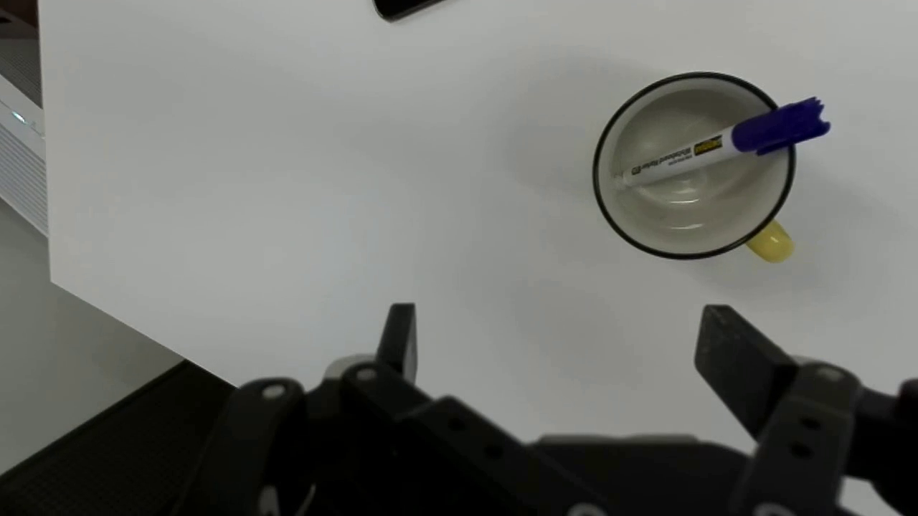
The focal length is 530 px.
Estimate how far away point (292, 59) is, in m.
0.423
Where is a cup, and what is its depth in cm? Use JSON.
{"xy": [686, 217], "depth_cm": 34.3}
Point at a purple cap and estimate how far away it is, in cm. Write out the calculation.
Location: (789, 126)
Endpoints: (773, 110), (785, 146)
Apparent span = √((785 - 773)² + (146 - 110)²) = 38 px
True span ≈ 1.8 cm
Depth = focal length · true span / apparent span = 530 · 1.8 / 38 = 25.1 cm
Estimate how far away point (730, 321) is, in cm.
14.3
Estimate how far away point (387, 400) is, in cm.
10.6
